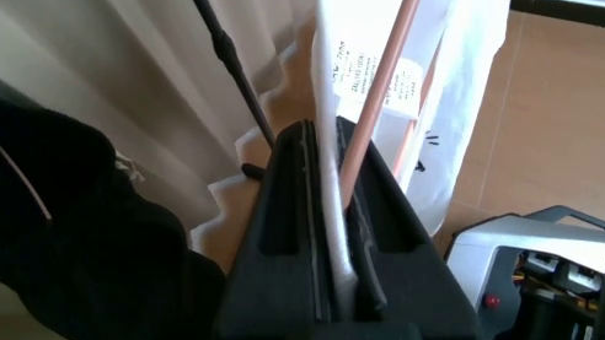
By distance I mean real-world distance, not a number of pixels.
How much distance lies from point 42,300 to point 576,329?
3.486 feet

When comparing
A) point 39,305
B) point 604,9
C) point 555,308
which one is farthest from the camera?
point 604,9

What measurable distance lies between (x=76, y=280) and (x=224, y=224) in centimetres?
107.9

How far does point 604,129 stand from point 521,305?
0.70 metres

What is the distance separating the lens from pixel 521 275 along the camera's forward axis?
1076 mm

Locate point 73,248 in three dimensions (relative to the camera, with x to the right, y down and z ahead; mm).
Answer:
(-186, 64, 320)

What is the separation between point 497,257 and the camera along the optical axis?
3.294 ft

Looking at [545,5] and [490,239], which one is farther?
[545,5]

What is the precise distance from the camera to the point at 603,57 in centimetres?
137.0

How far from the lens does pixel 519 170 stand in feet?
4.24

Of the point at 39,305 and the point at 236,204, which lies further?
the point at 236,204

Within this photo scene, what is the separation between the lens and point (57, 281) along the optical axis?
304 mm

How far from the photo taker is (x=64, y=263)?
30.9cm

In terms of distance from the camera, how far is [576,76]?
53.81 inches

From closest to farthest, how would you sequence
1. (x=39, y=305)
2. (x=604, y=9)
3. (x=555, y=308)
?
(x=39, y=305)
(x=555, y=308)
(x=604, y=9)

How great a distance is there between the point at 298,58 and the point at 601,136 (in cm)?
106.4

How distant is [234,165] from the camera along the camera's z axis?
1.38 meters

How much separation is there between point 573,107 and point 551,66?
169 millimetres

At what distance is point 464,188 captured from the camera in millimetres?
1301

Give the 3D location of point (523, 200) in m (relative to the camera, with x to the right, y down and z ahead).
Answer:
(0.685, 0.095, 1.257)

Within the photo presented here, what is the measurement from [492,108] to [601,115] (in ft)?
1.08

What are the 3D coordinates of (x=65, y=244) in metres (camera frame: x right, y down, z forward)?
(-0.189, 0.060, 0.314)

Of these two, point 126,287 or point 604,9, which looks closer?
point 126,287
